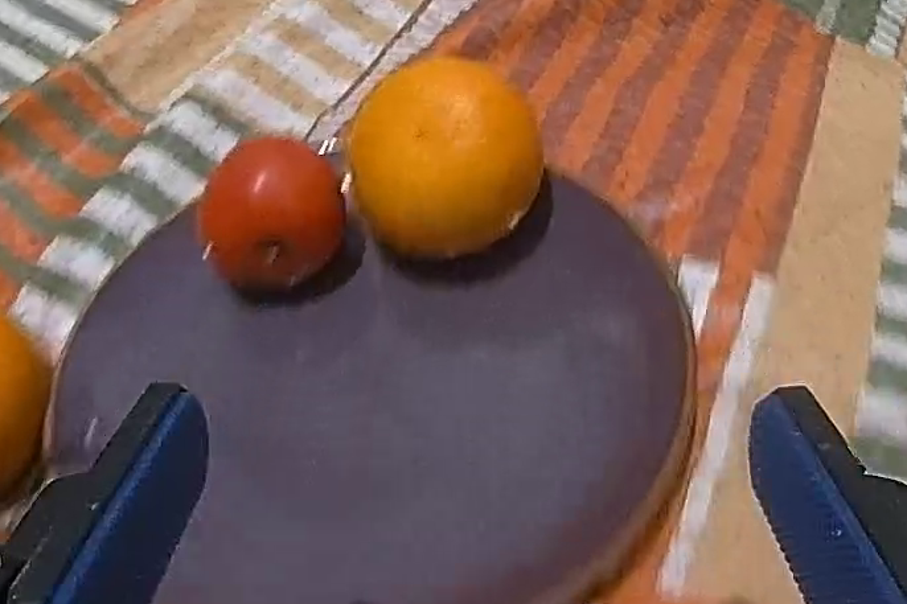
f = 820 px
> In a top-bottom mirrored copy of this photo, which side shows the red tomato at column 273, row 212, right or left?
left
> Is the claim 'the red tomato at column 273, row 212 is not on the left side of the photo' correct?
no
